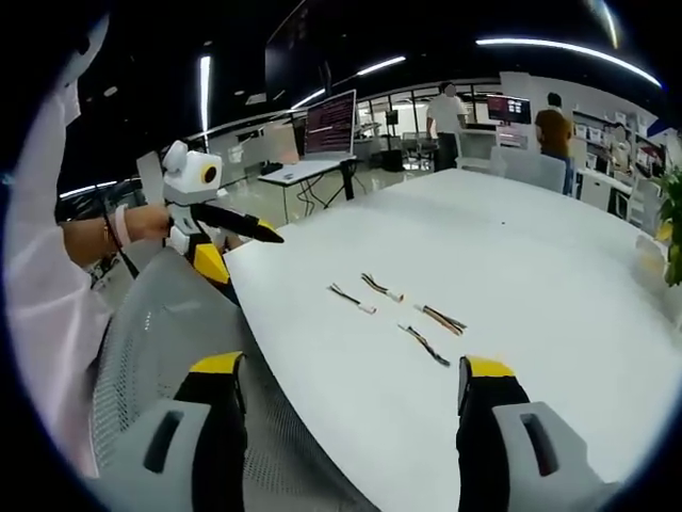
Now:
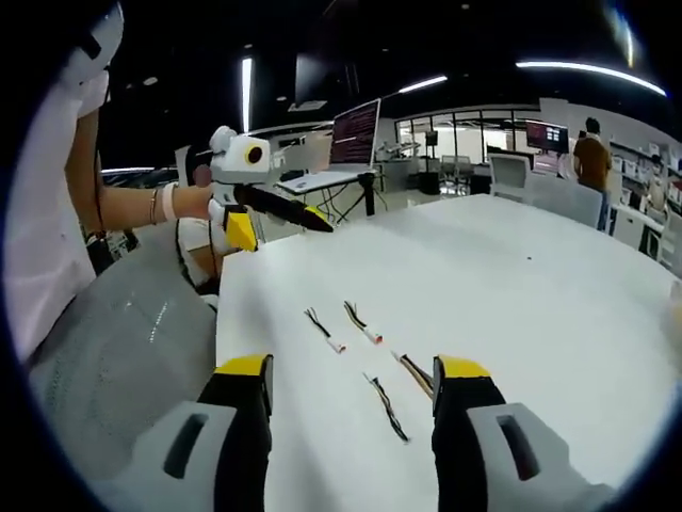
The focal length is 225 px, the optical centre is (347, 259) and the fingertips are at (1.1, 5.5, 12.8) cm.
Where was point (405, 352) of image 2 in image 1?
[424, 304]
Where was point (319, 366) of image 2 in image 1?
[356, 326]
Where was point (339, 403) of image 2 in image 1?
[386, 351]
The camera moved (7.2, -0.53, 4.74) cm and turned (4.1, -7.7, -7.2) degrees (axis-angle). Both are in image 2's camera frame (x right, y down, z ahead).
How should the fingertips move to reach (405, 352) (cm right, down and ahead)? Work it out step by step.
Match in image 1: (424, 304)
Lens distortion: small
With the camera's turn undone = (424, 304) rotated by (-4.1, 7.7, 7.2) degrees = (453, 336)
Shift in x = 453 - 405 = 48 px
Pixels from centre = 453 - 347 = 106 px
Depth = (focal length * move right - pixels from centre * move ahead) / shift = (225 * 7.2 - 106 * 4.74) / 48 = (1620 - 502.44) / 48 = 1117.56 / 48 = 23.3 cm
Right of the camera ~ 6.5 cm
Down from the camera ~ 10.5 cm
Offset = (right, down, depth) - fingertips = (6.5, 10.5, 23.3) - (1.1, 5.5, 12.8) = (5.4, 5.0, 10.5) cm
Is that point where the fingertips would close? no
